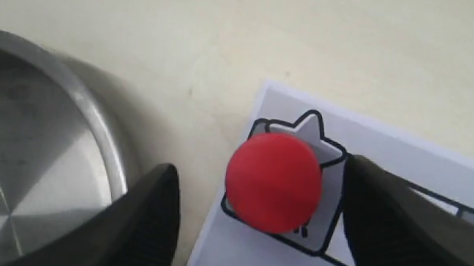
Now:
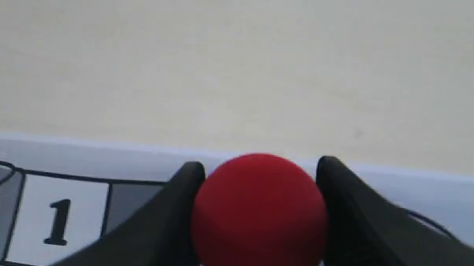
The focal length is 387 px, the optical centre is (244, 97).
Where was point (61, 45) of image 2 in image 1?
[417, 16]
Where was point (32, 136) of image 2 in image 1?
[370, 120]
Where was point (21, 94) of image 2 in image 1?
[361, 65]
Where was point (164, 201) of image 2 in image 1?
on the gripper
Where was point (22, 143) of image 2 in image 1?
[357, 125]
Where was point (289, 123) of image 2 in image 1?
out of view
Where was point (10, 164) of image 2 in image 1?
[341, 145]
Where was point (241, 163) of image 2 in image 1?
moved
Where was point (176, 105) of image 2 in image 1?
out of view
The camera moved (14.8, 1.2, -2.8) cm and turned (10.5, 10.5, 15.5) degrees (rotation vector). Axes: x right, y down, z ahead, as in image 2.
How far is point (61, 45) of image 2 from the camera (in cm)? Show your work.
In image 1: (417, 16)
Lens distortion: small
Without the rotation = (417, 16) rotated by (-10.5, -10.5, -15.5) degrees = (319, 60)
Parallax in x = 319 - 61 = 258 px
Pixels from centre = 319 - 244 = 75 px
Depth = (focal length · move right - pixels from centre · move ahead) / parallax = (387 · 14.8 - 75 · (-2.8)) / 258 = (5727.6 - (-210)) / 258 = 5937.6 / 258 = 23.0 cm
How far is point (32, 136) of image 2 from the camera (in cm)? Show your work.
In image 1: (370, 120)
Lens distortion: small
Without the rotation = (370, 120) rotated by (-10.5, -10.5, -15.5) degrees = (308, 165)
Parallax in x = 308 - 32 = 276 px
Pixels from centre = 308 - 244 = 64 px
Depth = (focal length · move right - pixels from centre · move ahead) / parallax = (387 · 14.8 - 64 · (-2.8)) / 276 = (5727.6 - (-179.2)) / 276 = 5906.8 / 276 = 21.4 cm
